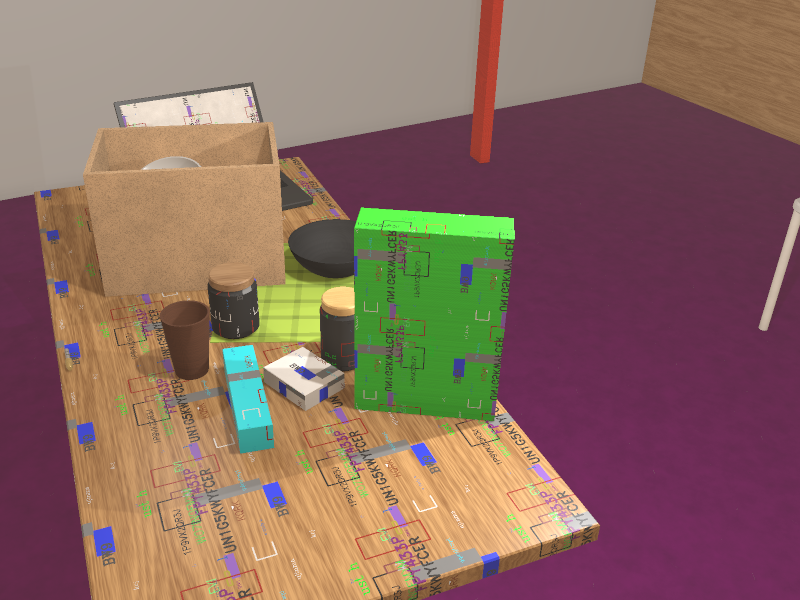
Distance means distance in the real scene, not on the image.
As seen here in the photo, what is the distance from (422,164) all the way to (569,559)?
2.318m

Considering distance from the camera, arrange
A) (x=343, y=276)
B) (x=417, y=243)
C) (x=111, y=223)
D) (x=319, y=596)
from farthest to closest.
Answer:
(x=343, y=276)
(x=111, y=223)
(x=417, y=243)
(x=319, y=596)

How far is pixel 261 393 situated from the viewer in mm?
1146

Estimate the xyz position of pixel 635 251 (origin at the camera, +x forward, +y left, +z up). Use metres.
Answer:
(3.241, -0.900, 0.185)

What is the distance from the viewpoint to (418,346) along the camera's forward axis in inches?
44.07

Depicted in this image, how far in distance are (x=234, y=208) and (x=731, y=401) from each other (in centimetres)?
171.0

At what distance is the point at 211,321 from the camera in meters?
1.324

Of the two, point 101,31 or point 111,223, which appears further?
point 101,31

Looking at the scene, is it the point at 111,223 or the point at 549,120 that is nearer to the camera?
the point at 111,223

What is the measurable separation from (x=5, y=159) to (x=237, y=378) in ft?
8.842

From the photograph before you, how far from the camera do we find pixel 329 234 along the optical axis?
61.52 inches

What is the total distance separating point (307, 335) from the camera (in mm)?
1336

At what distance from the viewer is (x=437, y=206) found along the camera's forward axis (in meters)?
3.531

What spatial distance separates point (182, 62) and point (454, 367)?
9.391ft

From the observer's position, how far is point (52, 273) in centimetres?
147.9

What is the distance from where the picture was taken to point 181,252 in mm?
1400

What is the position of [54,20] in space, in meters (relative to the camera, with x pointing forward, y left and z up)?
(3.253, 1.326, 1.073)
